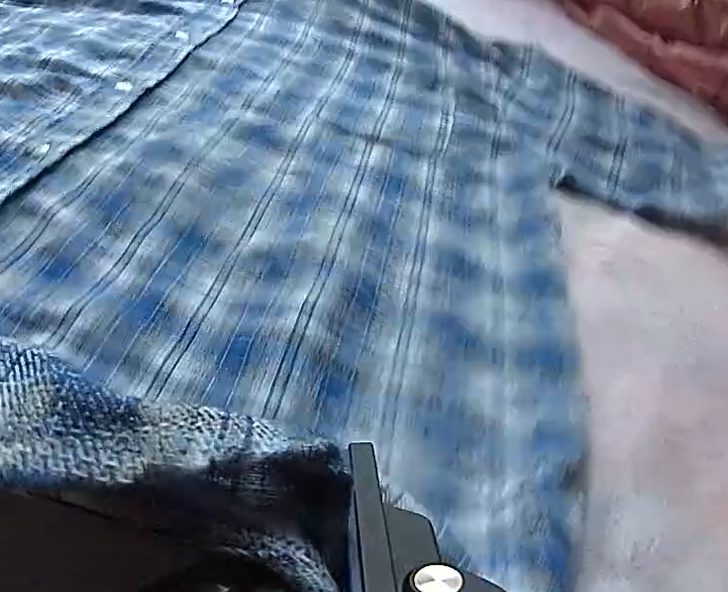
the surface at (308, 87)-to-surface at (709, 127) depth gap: 19.5 cm
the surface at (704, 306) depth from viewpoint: 34.0 cm
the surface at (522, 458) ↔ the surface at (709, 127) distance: 58.7 cm
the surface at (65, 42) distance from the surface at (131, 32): 5.6 cm
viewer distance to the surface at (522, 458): 21.4 cm
